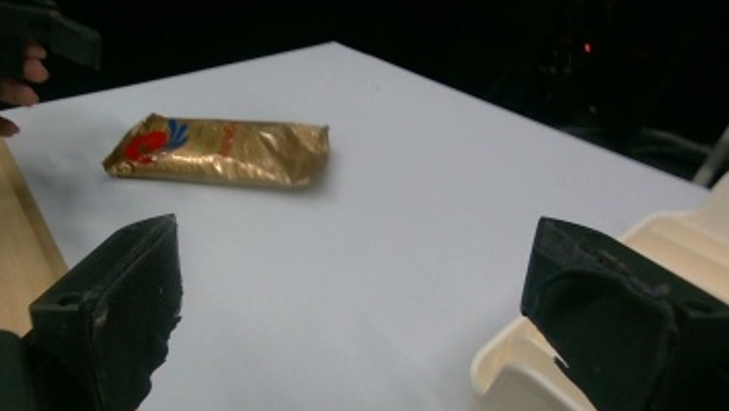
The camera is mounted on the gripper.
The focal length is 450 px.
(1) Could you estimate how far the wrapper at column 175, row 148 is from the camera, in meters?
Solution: 0.398 m
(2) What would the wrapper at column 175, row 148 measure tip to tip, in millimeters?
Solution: 196 mm
